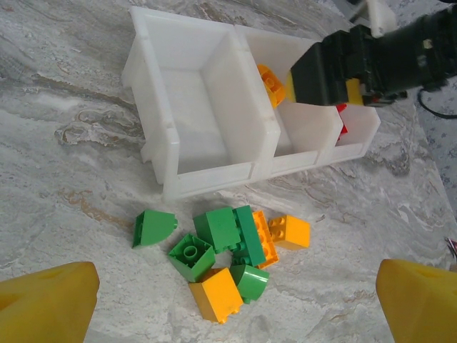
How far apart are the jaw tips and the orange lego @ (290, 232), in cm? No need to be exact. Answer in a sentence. I'd put it at 25 cm.
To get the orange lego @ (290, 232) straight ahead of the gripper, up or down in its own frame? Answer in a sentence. It's down.
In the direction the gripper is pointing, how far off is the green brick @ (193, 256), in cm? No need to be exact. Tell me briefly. Something like 14 cm.
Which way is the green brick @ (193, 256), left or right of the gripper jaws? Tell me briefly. Hmm, left.
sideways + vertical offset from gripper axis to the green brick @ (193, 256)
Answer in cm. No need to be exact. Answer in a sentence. Move 4 cm to the left and 12 cm down.
